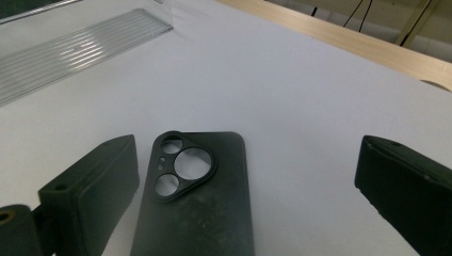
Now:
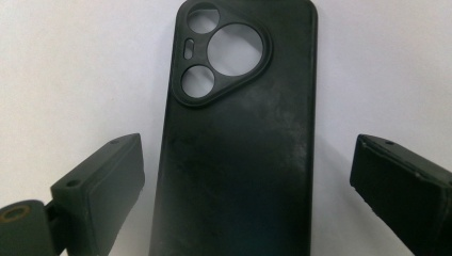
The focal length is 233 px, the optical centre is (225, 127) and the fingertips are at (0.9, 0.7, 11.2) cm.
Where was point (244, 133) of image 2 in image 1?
[200, 220]
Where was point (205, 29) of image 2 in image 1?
[172, 151]
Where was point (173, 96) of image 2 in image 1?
[147, 195]
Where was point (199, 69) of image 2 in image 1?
[167, 178]
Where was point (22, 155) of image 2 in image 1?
out of view
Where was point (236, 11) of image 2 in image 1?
[193, 140]
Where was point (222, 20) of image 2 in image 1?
[184, 145]
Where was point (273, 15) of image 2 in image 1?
[217, 142]
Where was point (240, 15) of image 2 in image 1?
[195, 142]
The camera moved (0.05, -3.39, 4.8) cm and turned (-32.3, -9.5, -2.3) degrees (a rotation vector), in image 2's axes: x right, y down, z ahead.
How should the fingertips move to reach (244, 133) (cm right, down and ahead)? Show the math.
Match in image 1: (200, 220)
Lens distortion: small
With the camera's turn undone = (200, 220) rotated by (32.3, 9.5, 2.3) degrees = (239, 83)
Disparity in y = 83 - 133 = -50 px
Pixels from centre = 83 - 127 = -44 px
Depth = (focal length × move down - pixels from centre × move ahead) / disparity = (233 × (-3.39) - (-44) × 4.8) / (-50) = (-789.87 - (-211.2)) / (-50) = -578.67 / (-50) = 11.6 cm
Right of the camera = (x - centre x) × depth / focal length = (244 - 225) × 11.6 / 233 = 0.9 cm
Down from the camera = (y - centre y) × depth / focal length = (133 - 127) × 11.6 / 233 = 0.3 cm
From the fingertips = (right, down, depth) - fingertips = (0.9, 0.3, 11.6) - (0.9, 0.7, 11.2) = (0.0, -0.4, 0.4) cm
Between the fingers? yes
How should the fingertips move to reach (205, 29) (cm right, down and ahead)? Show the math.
Match in image 1: (172, 151)
Lens distortion: small, but there's too little parallax to triangulate reliably
Estimated depth ≈ 13.4 cm
Right of the camera = (x - centre x) × depth / focal length = (205 - 225) × 13.4 / 233 = -1.2 cm
Down from the camera = (y - centre y) × depth / focal length = (29 - 127) × 13.4 / 233 = -5.6 cm
From the fingertips = (right, down, depth) - fingertips = (-1.2, -5.6, 13.4) - (0.9, 0.7, 11.2) = (-2.1, -6.3, 2.2) cm
Between the fingers? no
